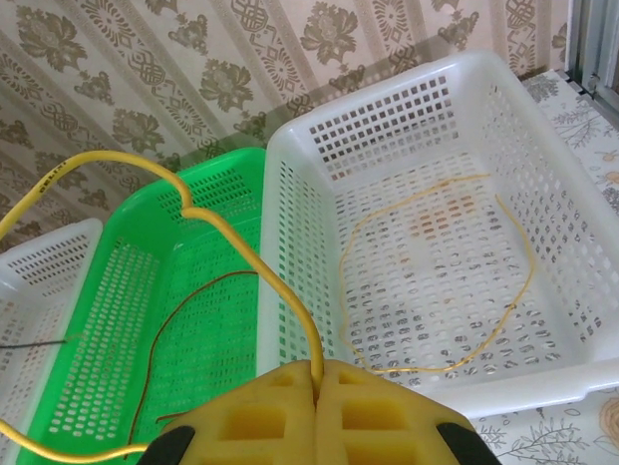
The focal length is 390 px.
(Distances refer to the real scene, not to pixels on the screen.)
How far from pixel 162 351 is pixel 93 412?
3.78 inches

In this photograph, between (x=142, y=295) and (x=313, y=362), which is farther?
(x=142, y=295)

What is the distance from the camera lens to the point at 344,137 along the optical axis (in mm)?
475

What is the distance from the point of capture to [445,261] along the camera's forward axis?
1.283 feet

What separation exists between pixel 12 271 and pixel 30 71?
1.073 ft

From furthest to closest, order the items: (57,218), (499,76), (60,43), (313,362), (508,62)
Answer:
(57,218) > (508,62) > (60,43) > (499,76) > (313,362)

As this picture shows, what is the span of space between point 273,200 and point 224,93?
0.183 m

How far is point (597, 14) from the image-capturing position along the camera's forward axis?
43.1 cm

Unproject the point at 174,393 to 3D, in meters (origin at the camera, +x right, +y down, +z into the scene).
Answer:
(-0.153, 0.183, 0.439)

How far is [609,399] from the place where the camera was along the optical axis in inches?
11.04

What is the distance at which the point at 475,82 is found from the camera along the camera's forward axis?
40.9 centimetres

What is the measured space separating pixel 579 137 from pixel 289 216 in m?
0.325

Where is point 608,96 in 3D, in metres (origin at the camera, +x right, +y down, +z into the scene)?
(0.357, -0.163, 0.459)

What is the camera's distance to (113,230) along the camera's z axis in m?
0.525

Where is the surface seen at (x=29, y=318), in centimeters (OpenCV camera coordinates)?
(-45.3, 13.9, 62.3)

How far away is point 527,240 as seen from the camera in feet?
1.176

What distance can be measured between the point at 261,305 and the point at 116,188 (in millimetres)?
389

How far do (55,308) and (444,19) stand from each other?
70.7 cm

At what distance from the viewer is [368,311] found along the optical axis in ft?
1.307

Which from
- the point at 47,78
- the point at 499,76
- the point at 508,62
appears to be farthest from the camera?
the point at 508,62

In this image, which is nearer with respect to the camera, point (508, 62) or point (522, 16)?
point (522, 16)

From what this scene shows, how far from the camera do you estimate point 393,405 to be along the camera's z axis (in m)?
0.071

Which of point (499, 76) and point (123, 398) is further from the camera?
point (123, 398)
